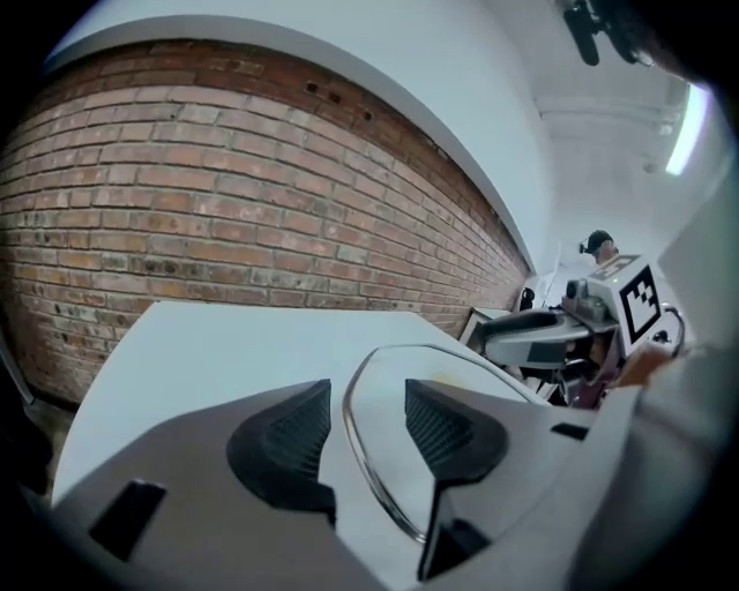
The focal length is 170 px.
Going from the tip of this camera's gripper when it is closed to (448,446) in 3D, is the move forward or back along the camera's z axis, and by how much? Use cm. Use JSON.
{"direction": "back", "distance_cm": 5.4}

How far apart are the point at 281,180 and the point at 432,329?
66.3cm

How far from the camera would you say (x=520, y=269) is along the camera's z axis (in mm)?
1883

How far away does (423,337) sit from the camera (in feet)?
1.669

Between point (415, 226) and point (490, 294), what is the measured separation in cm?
129.4

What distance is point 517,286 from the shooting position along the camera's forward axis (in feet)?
6.905

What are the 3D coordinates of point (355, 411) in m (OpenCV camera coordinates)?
(-0.018, 0.159, 0.213)

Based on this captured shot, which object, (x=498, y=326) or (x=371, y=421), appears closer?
(x=498, y=326)

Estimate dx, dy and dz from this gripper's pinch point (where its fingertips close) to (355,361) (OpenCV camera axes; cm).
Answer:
(-3.4, 7.2, 20.9)

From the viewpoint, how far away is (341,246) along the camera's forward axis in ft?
1.844

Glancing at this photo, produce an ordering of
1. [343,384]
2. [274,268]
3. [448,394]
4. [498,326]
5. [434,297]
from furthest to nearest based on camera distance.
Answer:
[434,297], [274,268], [343,384], [498,326], [448,394]

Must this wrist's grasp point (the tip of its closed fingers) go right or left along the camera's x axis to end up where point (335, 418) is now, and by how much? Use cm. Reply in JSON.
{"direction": "left", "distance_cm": 5.0}

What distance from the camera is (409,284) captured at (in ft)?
2.641

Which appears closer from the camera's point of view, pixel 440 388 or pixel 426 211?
pixel 440 388

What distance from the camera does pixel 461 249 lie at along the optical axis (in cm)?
94.2

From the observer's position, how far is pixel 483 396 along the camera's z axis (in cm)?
5.7

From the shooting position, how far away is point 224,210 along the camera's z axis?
1.151ft

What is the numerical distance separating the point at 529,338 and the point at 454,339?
466mm

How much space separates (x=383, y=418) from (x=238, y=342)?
26.9 cm

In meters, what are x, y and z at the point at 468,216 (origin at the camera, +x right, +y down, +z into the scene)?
(0.566, -0.452, 0.864)

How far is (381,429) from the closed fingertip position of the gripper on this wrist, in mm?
150

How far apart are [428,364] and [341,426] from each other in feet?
0.850

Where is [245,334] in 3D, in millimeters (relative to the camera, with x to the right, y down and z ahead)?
(-232, 73, 286)

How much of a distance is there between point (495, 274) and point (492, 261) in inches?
8.90

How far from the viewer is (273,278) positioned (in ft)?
1.594

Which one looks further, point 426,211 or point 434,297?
point 434,297

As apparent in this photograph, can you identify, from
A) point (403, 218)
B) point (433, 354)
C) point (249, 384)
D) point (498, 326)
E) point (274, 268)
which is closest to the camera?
point (498, 326)
